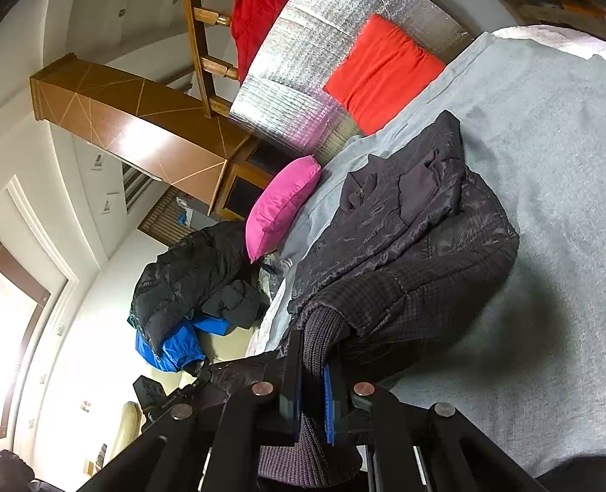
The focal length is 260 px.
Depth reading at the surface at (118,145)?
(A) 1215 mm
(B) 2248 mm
A
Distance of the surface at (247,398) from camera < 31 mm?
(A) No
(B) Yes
A
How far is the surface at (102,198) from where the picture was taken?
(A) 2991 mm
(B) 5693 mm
A
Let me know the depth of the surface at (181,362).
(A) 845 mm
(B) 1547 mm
A
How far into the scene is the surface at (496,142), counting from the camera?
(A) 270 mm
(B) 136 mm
A
